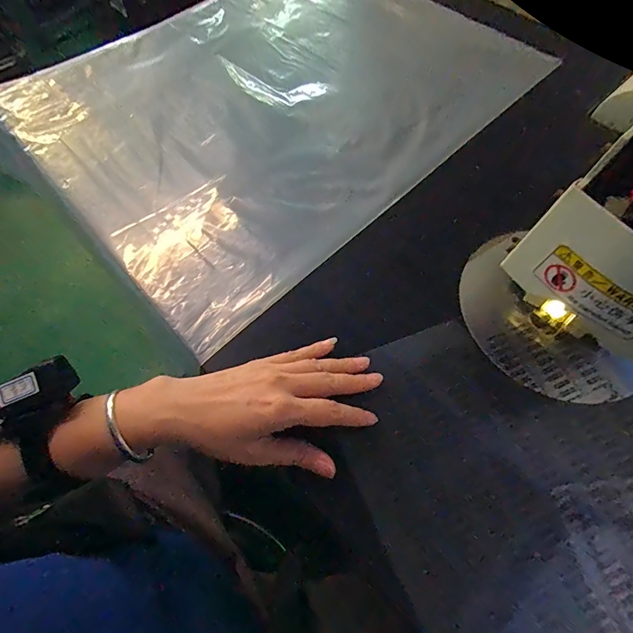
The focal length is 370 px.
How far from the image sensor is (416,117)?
48.3cm

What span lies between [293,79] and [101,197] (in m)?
0.31

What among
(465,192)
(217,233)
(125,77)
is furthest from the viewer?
(125,77)

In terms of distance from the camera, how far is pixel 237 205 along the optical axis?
396 millimetres

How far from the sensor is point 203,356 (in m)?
0.33

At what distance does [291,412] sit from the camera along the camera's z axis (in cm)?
26.6

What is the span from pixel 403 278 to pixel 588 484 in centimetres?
21.7

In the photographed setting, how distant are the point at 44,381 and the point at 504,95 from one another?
0.60m

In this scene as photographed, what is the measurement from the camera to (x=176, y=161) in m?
0.44

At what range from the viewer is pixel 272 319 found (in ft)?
1.14

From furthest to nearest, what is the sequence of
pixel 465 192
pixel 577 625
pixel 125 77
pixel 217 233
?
pixel 125 77, pixel 465 192, pixel 217 233, pixel 577 625

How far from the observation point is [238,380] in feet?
0.91

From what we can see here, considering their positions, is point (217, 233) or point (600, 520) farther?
point (217, 233)

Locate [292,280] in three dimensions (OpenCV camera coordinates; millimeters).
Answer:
(-25, -35, 367)

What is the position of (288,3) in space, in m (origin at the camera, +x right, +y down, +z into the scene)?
(-0.047, -0.506, 0.591)

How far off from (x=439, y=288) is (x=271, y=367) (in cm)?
18.6

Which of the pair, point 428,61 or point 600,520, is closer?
point 600,520

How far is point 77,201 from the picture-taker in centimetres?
41.5

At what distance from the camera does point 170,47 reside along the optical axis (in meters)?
0.53

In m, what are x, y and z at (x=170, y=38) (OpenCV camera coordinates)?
(-0.222, -0.420, 0.539)

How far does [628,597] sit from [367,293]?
11.13 inches

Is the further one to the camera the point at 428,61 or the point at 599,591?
the point at 428,61

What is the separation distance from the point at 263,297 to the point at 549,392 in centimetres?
26.3
